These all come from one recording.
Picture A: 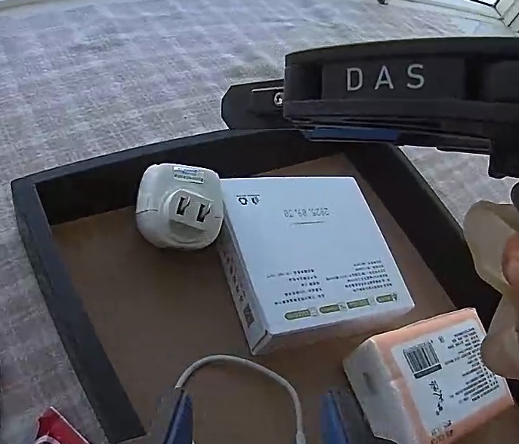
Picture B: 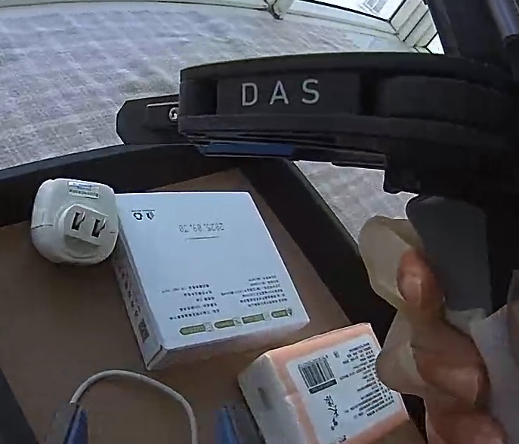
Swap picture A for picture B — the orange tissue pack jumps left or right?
Left
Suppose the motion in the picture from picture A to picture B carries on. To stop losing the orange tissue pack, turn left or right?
Left
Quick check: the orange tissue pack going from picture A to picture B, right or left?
Left
